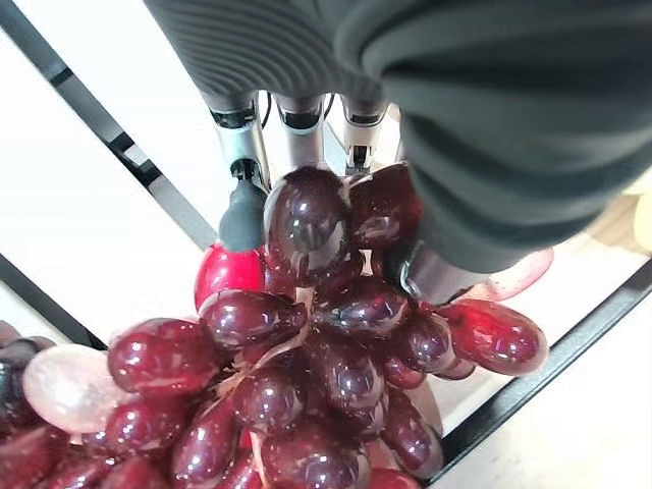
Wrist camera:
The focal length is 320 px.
The distance between the lens and the point at (x=122, y=119) is 0.13 m.
The point at (x=64, y=227) lies at roughly 0.13 m from the camera.
From where the picture was taken, the point at (x=385, y=229) is about 0.09 m away.
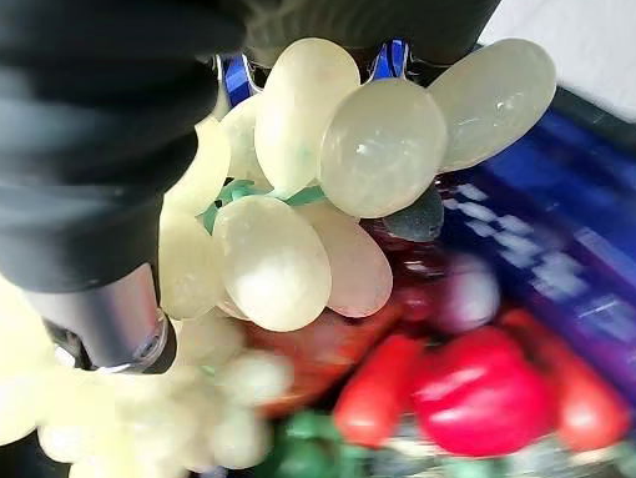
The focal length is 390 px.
The distance between the lens and the point at (x=506, y=76) is 0.09 m.
The point at (x=175, y=104) lies at roughly 0.06 m from the camera.
From where the picture was taken, the point at (x=50, y=81) is about 0.04 m away.
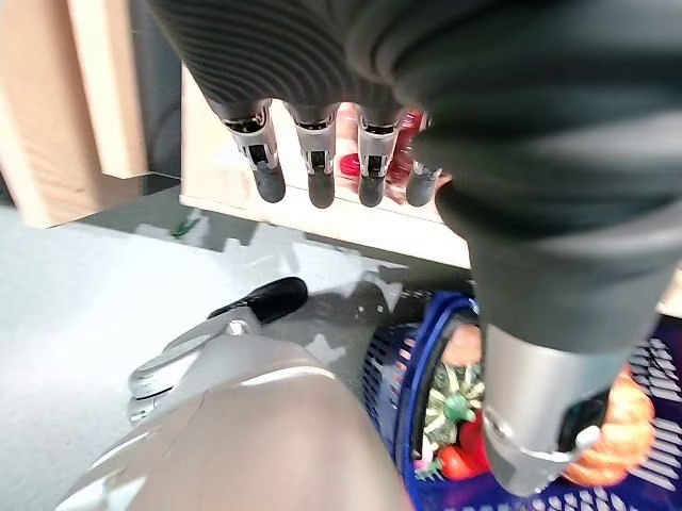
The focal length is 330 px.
The distance between the lens and the point at (x=407, y=243) is 0.24 m.
The point at (x=435, y=245) lies at roughly 0.25 m from the camera.
From where the picture was taken, the point at (x=343, y=429) is about 0.15 m away.
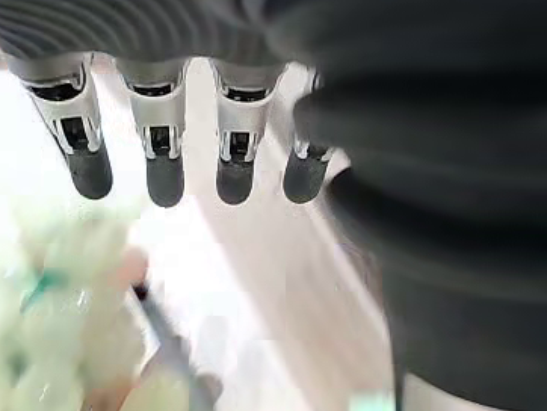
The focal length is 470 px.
The distance between the lens and the point at (x=231, y=127) is 0.15 m.
The point at (x=434, y=56) lies at roughly 0.05 m from the camera.
From where the picture was taken, the point at (x=74, y=339) is about 0.14 m away.
